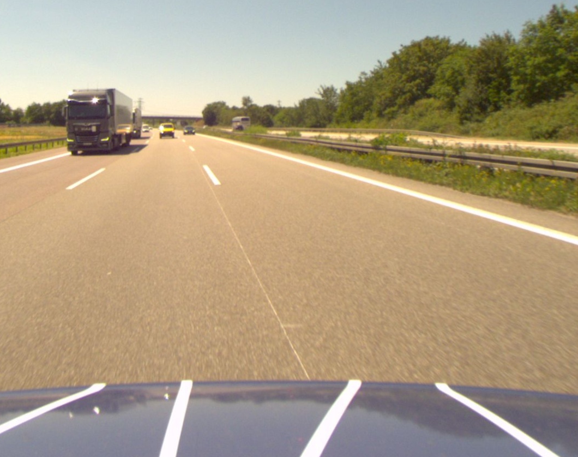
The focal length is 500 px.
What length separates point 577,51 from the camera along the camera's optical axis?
4526 cm

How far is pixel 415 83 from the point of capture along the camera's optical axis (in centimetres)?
6884

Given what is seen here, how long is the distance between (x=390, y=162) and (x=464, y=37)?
62086mm

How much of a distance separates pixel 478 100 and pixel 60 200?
49.0 meters

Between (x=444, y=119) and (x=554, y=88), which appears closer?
(x=554, y=88)

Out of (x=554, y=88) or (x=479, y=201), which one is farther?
(x=554, y=88)

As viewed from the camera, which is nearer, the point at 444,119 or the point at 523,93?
the point at 523,93

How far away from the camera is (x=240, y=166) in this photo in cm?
1882

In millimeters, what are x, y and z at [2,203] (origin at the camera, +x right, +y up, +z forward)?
(-6346, 449, 10066)

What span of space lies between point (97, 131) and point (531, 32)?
4071cm

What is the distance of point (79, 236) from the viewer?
285 inches

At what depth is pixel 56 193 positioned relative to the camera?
11.6 m

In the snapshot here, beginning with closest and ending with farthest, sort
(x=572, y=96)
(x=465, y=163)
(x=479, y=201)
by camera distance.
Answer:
(x=479, y=201)
(x=465, y=163)
(x=572, y=96)

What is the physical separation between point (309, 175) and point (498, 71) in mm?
42062

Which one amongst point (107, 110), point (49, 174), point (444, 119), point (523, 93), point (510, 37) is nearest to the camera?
point (49, 174)

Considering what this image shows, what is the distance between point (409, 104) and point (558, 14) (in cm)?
2338

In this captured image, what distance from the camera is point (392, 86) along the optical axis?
72375 millimetres

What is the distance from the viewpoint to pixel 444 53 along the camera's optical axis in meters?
69.0

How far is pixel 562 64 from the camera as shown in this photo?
46.0 meters

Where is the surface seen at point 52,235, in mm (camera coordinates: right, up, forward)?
(-3685, -164, 7277)

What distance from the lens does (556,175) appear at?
11.0 m

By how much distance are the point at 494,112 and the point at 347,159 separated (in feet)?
121

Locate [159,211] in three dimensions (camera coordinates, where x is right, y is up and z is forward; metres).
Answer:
(-2.58, 0.31, 9.52)
